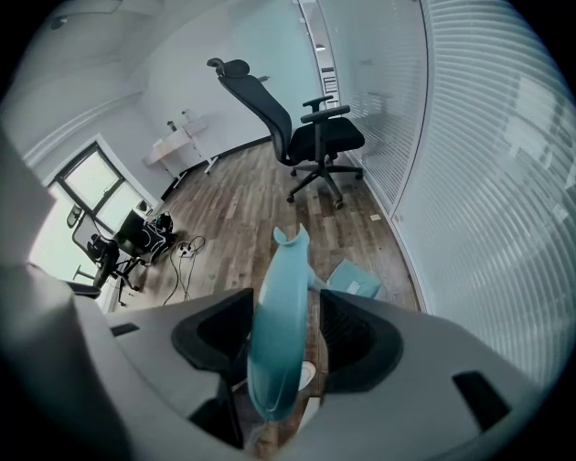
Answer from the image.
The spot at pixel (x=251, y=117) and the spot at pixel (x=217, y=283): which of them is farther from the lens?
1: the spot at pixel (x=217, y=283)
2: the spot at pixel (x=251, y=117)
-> 2
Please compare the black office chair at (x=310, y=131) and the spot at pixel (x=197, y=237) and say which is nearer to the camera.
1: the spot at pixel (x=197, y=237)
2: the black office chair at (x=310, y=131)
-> 2
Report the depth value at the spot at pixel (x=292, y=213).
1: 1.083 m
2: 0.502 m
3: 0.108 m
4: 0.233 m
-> 1
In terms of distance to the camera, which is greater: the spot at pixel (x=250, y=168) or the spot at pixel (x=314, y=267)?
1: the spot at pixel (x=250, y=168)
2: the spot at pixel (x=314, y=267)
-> 1
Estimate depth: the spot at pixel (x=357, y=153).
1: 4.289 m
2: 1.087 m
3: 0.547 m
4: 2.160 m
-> 2
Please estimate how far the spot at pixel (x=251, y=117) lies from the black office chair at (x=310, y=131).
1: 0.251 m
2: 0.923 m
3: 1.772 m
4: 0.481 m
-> 3
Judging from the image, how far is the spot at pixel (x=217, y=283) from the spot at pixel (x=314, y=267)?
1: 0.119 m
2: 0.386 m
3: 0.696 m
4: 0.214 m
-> 3
